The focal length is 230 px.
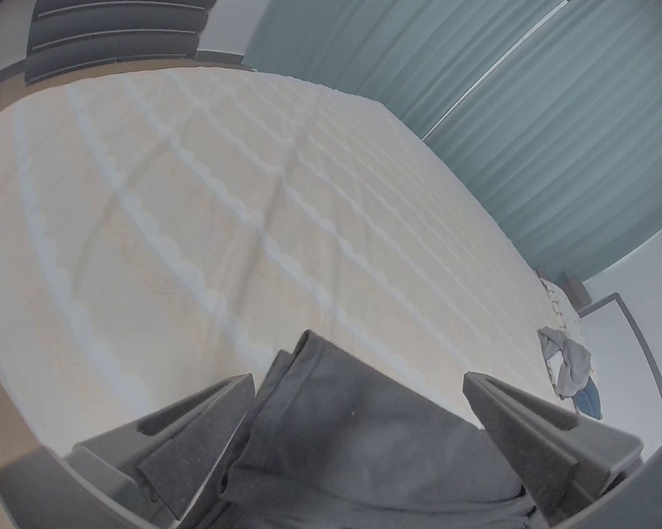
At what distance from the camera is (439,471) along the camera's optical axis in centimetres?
15.3

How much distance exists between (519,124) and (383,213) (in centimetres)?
141.3

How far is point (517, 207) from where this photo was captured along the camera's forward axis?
3.975ft

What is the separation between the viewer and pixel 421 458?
0.154 meters

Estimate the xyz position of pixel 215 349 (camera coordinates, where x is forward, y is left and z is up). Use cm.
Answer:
(13.6, 7.6, -5.5)

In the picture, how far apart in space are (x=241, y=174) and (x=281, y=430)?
0.236 metres

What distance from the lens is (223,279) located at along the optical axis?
0.164m

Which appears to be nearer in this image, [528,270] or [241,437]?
[241,437]

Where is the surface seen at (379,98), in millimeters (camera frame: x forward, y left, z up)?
(1270, -293, 1087)

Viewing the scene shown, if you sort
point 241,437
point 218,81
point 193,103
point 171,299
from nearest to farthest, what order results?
point 241,437 < point 171,299 < point 193,103 < point 218,81

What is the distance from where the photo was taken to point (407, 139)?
2.812 feet

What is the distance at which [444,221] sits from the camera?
503 mm

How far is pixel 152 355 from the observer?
0.113 m

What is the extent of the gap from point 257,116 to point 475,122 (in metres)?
1.401

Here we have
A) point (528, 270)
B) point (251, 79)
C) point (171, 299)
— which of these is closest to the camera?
point (171, 299)

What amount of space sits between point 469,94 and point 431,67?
0.280m

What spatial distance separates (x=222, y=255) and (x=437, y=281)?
298 mm

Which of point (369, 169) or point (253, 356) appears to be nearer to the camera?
point (253, 356)

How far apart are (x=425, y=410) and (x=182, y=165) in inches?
12.91

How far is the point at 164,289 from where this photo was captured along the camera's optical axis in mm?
137

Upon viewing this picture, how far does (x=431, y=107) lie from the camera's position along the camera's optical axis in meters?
1.159

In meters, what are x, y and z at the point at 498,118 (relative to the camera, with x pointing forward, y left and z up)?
(1.000, -0.980, 0.893)

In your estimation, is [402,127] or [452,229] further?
[402,127]
